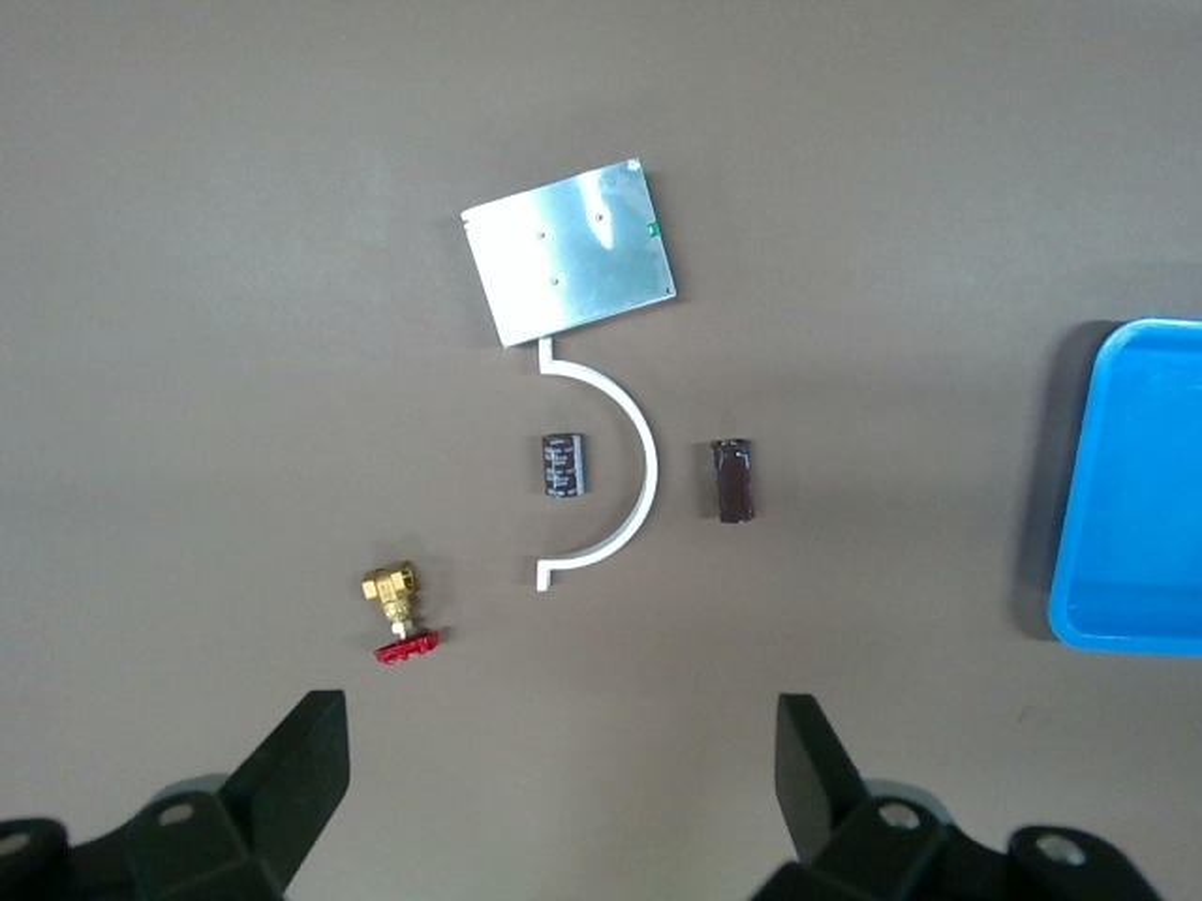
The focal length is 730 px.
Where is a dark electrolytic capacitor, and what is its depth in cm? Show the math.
Location: (733, 451)
Endpoints: (729, 440), (737, 523)
Span in pixels = √((737 - 729)² + (523 - 440)²) = 83 px
Real span ≈ 6.4 cm
Depth = focal length × real span / span in pixels = 730 × 6.4 / 83 = 56.3 cm
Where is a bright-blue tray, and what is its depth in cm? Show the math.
Location: (1129, 564)
Endpoints: (1125, 325), (1125, 650)
Span in pixels = 650 - 325 = 325 px
Real span ≈ 25.9 cm
Depth = focal length × real span / span in pixels = 730 × 25.9 / 325 = 58.2 cm
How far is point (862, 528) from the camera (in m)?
0.593
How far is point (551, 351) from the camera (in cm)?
54.6
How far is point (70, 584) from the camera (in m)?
0.603
